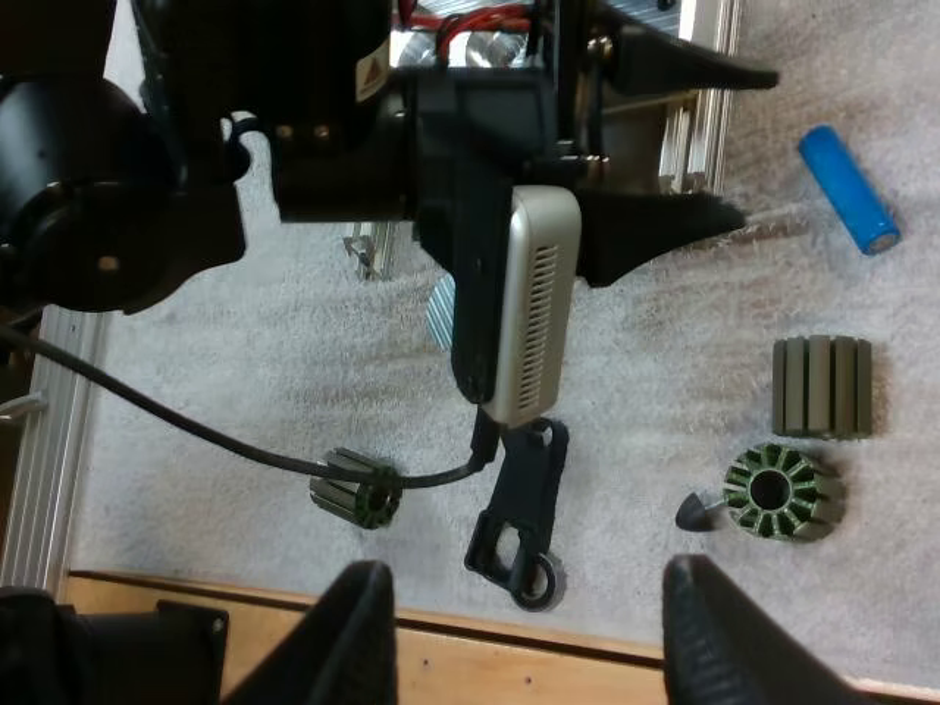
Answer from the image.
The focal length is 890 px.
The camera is 41.4 cm above the table.
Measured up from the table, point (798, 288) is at 0.0 cm.
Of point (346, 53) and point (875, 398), point (875, 398) is lower.
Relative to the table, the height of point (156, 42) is 28.0 cm.
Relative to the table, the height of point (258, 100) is 24.6 cm.
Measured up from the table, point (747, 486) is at 3.8 cm.
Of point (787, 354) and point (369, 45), point (369, 45) is higher.
